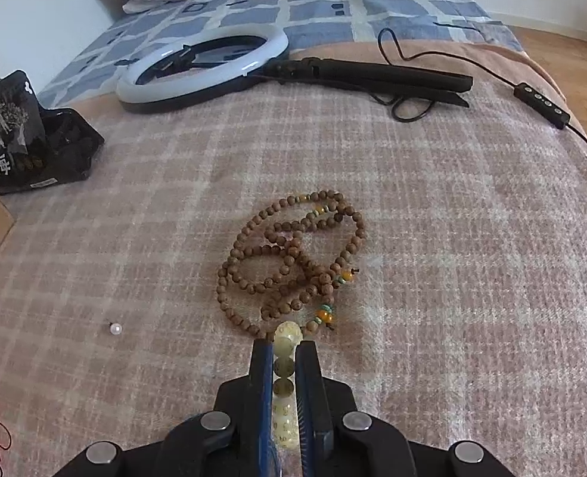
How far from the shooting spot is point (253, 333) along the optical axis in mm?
218

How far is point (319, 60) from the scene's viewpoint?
38.0 cm

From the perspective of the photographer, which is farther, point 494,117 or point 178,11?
point 178,11

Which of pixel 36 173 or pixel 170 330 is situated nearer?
pixel 170 330

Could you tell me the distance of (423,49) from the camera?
413 millimetres

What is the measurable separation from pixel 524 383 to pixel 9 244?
0.484 m

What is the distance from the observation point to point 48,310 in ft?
0.842

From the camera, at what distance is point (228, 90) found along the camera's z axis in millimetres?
405

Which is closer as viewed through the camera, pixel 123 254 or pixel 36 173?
pixel 123 254

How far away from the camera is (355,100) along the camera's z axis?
0.359 metres

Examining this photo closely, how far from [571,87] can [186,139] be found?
126.1cm

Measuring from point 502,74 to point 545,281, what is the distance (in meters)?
0.295

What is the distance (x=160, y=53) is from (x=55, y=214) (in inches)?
13.50

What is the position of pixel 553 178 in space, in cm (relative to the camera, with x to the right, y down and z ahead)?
(22.4, -5.3, 25.5)

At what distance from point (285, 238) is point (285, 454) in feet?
0.449

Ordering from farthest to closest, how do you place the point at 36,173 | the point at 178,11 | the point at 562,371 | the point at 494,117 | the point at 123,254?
1. the point at 178,11
2. the point at 36,173
3. the point at 494,117
4. the point at 123,254
5. the point at 562,371

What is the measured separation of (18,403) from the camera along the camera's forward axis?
0.205 metres

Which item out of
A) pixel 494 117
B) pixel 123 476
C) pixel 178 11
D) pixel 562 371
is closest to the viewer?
pixel 123 476

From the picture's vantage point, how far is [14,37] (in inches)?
23.09

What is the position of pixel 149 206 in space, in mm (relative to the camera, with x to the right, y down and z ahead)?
(-127, -30, 309)

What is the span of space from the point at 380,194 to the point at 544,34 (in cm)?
165.4

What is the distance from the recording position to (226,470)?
0.217 ft

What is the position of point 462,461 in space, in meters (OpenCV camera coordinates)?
(0.037, 0.047, 0.063)
